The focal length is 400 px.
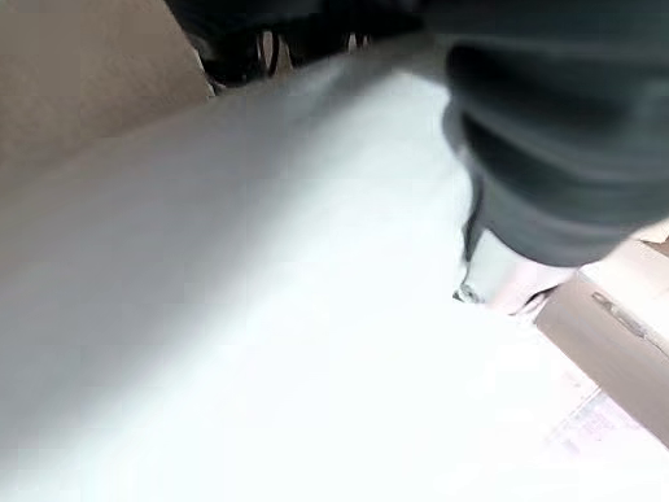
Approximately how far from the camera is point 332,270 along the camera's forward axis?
0.108 m

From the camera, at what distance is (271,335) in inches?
4.39

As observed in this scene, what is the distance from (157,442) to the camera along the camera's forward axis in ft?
0.351

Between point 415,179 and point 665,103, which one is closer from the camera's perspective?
point 665,103

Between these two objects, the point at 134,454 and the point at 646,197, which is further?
the point at 134,454

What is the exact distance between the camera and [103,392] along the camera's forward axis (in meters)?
0.100

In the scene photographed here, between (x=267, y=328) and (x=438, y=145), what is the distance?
6.6 centimetres

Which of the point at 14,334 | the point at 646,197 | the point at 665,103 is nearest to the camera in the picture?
the point at 665,103

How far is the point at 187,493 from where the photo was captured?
12.2 cm

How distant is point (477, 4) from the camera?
2.16 inches

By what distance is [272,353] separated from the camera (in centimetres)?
11.5

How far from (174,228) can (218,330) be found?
1.15 inches

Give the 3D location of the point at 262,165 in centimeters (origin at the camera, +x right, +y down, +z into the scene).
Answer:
(-1.8, -2.2, 10.4)

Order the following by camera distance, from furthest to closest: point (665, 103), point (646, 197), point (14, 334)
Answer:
1. point (14, 334)
2. point (646, 197)
3. point (665, 103)

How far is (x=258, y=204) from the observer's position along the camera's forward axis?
0.104 meters

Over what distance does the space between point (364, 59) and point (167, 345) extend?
8.3cm

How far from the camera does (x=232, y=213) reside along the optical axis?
0.347ft

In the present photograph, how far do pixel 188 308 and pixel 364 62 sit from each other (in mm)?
72

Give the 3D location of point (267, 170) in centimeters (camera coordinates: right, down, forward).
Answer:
(-1.7, -2.0, 10.4)

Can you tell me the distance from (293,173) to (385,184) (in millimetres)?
23

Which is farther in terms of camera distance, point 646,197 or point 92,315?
point 92,315

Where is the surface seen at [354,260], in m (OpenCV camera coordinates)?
(0.005, 0.003, 0.110)

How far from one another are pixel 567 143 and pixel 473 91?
0.017 metres
